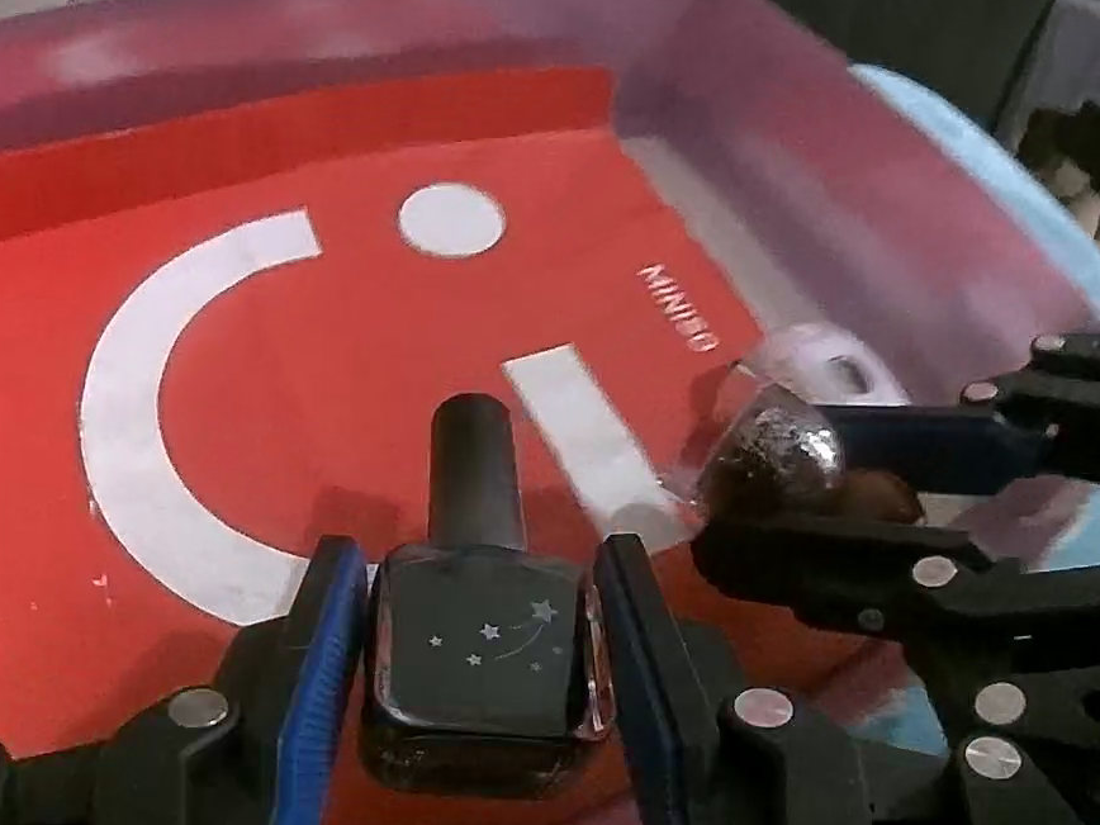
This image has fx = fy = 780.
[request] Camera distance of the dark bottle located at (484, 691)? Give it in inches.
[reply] about 3.9 inches
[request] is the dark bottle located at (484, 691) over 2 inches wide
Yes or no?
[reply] no
